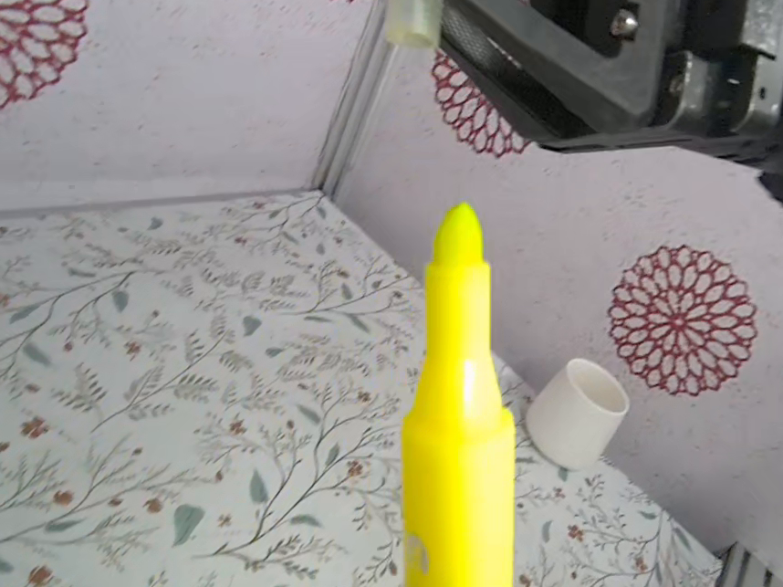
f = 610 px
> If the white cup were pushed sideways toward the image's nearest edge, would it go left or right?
right
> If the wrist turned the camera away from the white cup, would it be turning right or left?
left
